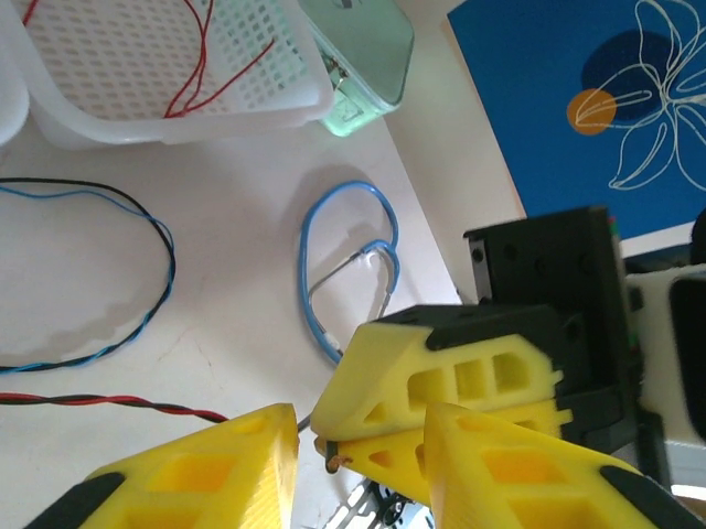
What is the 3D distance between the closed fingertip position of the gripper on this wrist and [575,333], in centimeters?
7.6

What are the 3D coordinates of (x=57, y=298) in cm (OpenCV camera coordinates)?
(-20.6, 2.4, 29.9)

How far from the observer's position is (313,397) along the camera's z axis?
44.0 cm

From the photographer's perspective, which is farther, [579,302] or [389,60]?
[389,60]

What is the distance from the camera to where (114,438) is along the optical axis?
30.1 centimetres

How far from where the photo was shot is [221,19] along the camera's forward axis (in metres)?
0.443

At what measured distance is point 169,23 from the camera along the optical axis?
422 mm

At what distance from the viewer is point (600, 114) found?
59.1cm

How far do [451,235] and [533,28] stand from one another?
33.5cm

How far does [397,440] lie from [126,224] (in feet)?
1.028

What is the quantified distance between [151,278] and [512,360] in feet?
1.015

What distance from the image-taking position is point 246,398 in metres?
0.384

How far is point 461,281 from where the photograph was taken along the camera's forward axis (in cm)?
78.2

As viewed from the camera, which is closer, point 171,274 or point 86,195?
point 86,195

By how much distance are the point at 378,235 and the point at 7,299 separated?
0.412 meters

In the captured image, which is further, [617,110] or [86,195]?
[617,110]

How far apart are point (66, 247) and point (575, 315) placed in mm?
330

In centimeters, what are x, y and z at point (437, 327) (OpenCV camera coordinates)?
(2.2, 1.7, 11.4)

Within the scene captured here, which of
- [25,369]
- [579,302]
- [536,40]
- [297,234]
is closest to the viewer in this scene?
[579,302]

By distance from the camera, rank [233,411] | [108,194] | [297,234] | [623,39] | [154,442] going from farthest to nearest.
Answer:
[623,39]
[297,234]
[233,411]
[108,194]
[154,442]

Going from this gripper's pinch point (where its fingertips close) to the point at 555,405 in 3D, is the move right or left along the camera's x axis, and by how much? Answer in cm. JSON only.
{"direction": "right", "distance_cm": 5.6}

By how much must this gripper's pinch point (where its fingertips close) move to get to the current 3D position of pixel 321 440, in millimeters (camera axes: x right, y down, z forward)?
(-10, 12, 22)

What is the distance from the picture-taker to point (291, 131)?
52.0 cm

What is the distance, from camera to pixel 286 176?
0.494 metres

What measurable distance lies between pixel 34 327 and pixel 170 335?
0.092 m

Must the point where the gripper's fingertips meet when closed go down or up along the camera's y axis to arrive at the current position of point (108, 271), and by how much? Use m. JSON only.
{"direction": "up", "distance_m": 0.029}

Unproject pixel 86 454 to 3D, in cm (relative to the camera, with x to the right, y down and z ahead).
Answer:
(-17.9, 12.8, 28.7)
